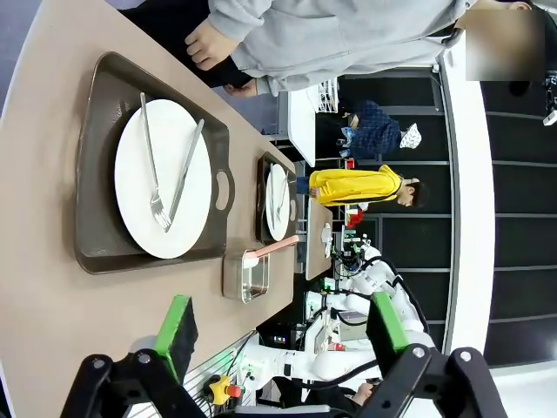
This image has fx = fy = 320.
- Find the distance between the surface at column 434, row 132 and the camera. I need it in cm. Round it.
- About 470 cm.
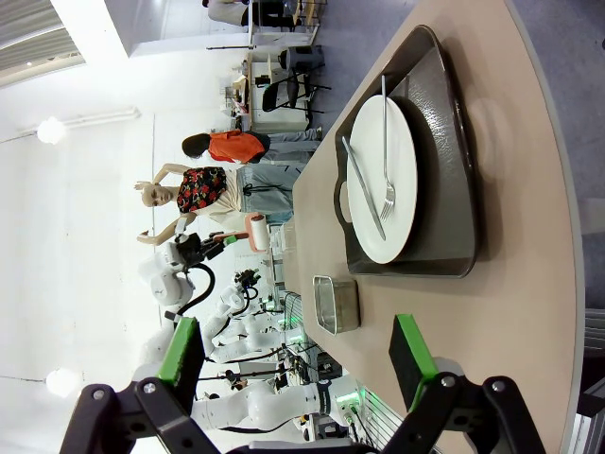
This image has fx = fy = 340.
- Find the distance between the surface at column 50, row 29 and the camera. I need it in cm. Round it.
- About 272 cm.
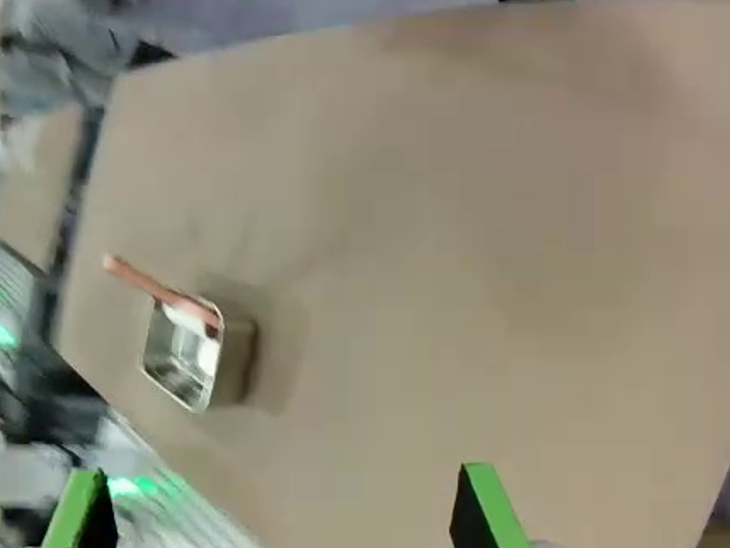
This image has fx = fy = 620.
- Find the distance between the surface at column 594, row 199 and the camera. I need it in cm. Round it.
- About 45 cm.
